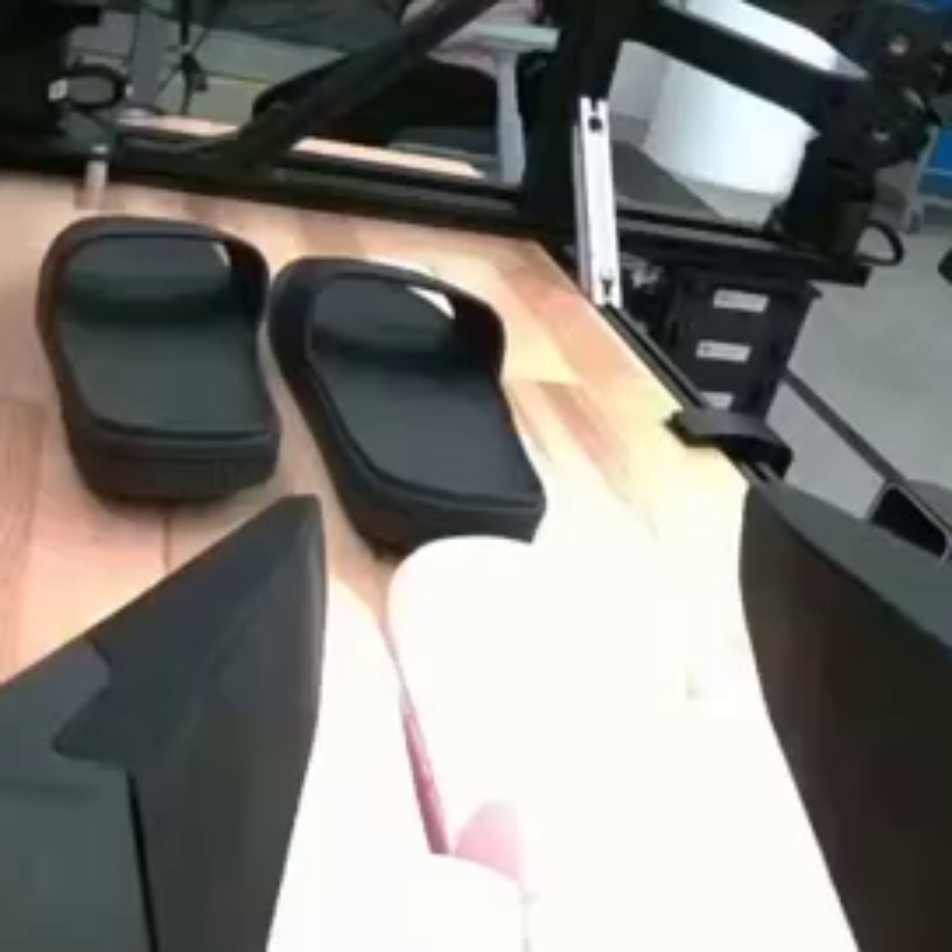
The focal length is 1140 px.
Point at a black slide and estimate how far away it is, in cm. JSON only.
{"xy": [148, 285], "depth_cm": 53.6}
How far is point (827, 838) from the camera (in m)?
0.089
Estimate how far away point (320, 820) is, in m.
0.301
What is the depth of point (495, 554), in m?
0.427
